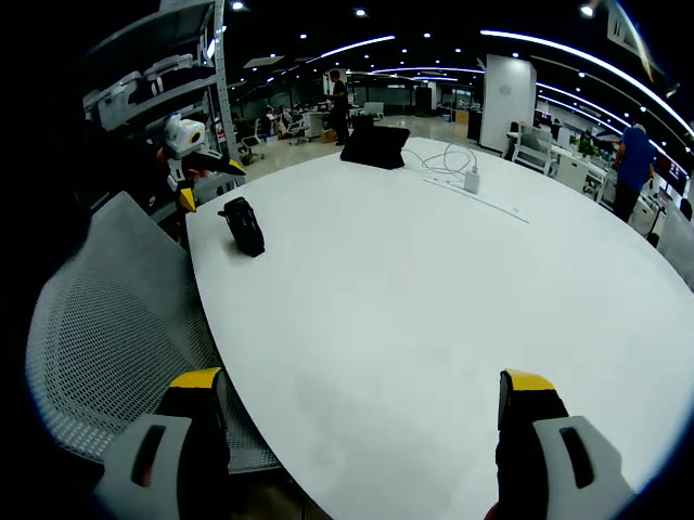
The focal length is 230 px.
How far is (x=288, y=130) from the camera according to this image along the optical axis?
4.642 meters

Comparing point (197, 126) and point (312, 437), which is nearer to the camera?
point (312, 437)

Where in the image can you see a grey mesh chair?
(103, 337)

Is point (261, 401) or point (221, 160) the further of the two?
point (221, 160)

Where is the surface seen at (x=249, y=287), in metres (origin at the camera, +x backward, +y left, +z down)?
(-0.312, 0.155, 0.031)

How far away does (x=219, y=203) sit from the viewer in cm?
57.7

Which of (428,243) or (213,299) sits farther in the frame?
(428,243)

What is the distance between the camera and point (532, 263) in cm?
31.6

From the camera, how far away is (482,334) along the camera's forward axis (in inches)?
9.22

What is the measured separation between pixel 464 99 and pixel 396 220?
6.651m

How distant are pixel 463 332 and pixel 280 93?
690.6 centimetres

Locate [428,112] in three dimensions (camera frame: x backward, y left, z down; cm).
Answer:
(-518.5, -204.5, -434.1)

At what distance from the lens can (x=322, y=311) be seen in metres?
0.276

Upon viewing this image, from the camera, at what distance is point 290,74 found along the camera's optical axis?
445.2cm

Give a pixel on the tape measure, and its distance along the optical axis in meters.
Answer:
(244,226), 0.342 meters

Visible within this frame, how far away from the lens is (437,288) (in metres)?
0.293

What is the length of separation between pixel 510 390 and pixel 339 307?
22.3cm

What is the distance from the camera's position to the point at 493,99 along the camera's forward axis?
351.2cm

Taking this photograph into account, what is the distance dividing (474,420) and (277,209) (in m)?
0.521
